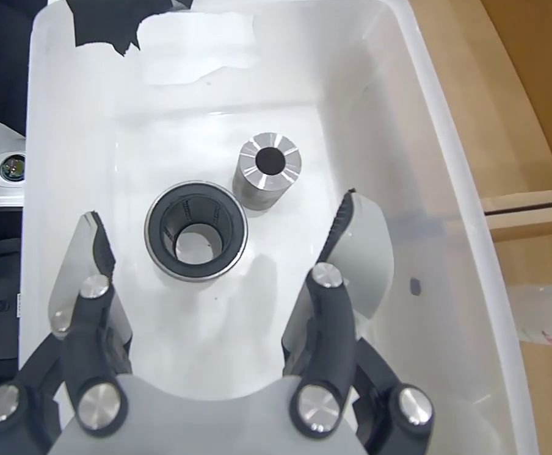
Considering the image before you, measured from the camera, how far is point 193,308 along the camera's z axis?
19.7cm

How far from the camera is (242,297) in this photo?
205mm

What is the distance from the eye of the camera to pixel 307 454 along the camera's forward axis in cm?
5.6

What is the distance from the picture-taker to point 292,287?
0.214 m

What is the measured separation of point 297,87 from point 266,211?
99 mm

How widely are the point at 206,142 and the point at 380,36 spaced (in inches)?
5.27

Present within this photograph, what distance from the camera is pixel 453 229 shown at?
0.146m

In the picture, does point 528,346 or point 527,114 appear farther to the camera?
point 527,114

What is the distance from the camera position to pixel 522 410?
12.9 centimetres

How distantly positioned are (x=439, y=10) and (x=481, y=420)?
0.343 metres

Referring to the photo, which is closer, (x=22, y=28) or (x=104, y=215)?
(x=104, y=215)

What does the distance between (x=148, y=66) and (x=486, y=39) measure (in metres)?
0.328

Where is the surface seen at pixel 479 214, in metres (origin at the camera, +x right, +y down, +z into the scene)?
(0.088, -0.006, 0.140)

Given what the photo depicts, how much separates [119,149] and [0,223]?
15.77 inches

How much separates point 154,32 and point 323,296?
0.529 ft

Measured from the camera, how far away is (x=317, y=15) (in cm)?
16.1

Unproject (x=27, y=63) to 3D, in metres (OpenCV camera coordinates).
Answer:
(-0.342, -0.228, 0.327)

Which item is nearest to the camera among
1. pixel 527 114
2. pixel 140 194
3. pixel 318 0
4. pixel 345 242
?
pixel 345 242

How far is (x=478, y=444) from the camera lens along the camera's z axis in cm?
14.5

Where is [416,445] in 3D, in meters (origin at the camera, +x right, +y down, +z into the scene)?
(0.031, 0.049, 0.071)

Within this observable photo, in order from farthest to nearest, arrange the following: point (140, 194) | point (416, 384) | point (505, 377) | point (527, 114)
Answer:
point (527, 114)
point (140, 194)
point (416, 384)
point (505, 377)

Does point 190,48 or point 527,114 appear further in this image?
point 527,114

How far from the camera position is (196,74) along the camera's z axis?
0.184 metres
